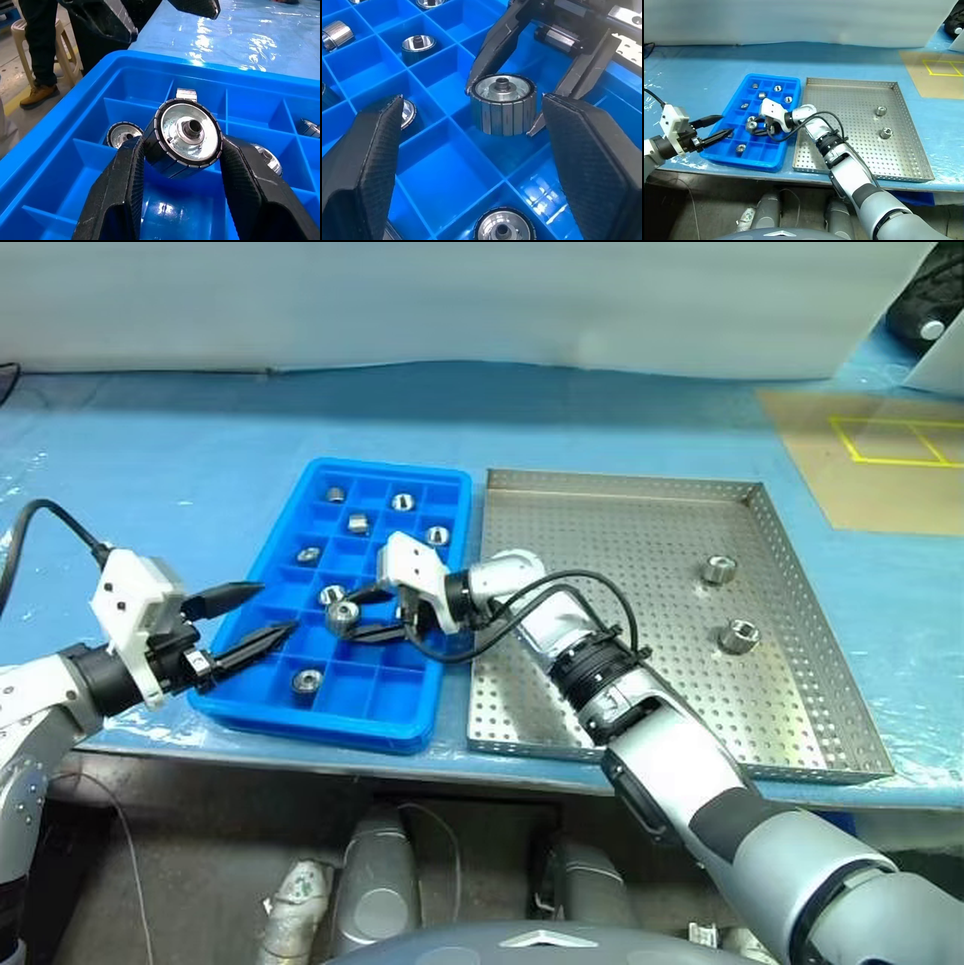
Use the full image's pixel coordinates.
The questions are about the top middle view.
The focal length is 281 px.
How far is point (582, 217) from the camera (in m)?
0.075
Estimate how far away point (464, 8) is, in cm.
29.5
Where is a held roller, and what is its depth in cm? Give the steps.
Location: (502, 103)
Edge pixels: (472, 105), (536, 105)
Size in the image = 536 - 472 = 64 px
Real size: about 3.4 cm
Distance from the camera = focal length * real size / size in the image = 281 * 3.4 / 64 = 14.9 cm
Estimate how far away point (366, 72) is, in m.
0.263
